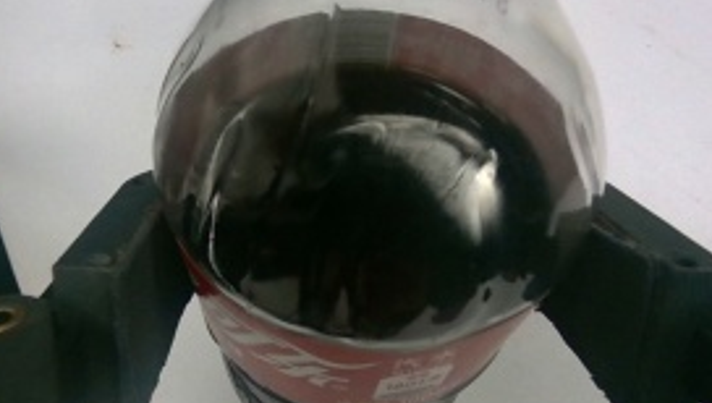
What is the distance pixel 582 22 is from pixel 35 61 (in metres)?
0.280

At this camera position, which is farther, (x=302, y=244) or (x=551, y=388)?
(x=551, y=388)

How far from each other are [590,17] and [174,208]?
0.907ft

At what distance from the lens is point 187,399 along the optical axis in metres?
0.190

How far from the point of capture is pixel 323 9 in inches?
2.40

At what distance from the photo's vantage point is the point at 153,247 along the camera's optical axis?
81 mm

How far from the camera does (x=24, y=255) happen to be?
0.713 feet

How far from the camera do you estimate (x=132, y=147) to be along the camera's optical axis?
0.810ft

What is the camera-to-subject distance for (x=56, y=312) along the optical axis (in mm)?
68

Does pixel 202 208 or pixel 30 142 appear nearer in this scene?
pixel 202 208

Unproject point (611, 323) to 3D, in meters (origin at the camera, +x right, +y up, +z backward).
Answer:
(0.036, -0.017, -0.085)

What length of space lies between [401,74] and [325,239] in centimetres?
2.1

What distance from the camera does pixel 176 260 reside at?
0.092 metres

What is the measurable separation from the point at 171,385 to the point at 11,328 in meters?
0.139

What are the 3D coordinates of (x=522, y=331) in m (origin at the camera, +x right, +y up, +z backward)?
(0.057, -0.044, -0.204)

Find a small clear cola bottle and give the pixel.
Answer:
[370,221]

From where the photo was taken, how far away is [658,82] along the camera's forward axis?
0.269 metres
